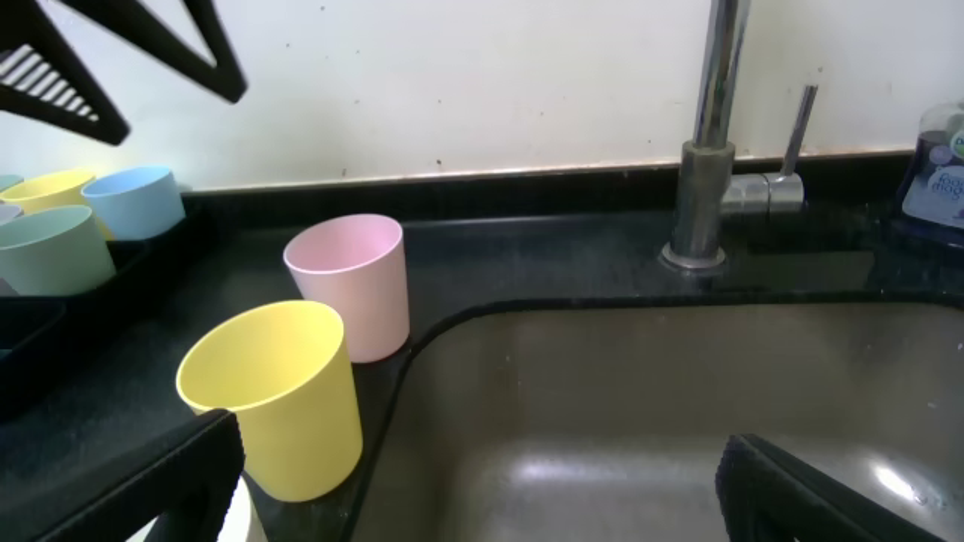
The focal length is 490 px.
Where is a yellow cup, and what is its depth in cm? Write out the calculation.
Position in the image: (265, 369)
Opposite edges: (228, 321), (355, 464)
Size in the image = √((355 - 228)² + (464 - 321)²) = 191 px
Physical size ≈ 9.6 cm
Depth = focal length × physical size / size in the image = 490 × 9.6 / 191 = 24.6 cm
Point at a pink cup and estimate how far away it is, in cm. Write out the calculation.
Position in the image: (347, 253)
Opposite edges: (341, 217), (352, 360)
Size in the image = √((352 - 341)² + (360 - 217)²) = 143 px
Physical size ≈ 9.7 cm
Depth = focal length × physical size / size in the image = 490 × 9.7 / 143 = 33.2 cm
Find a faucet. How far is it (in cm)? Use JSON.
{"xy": [714, 196], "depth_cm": 35.6}
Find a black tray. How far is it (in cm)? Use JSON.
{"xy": [54, 328], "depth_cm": 33.3}
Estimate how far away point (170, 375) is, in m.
0.336
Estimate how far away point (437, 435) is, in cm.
32.2
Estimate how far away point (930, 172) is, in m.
0.368
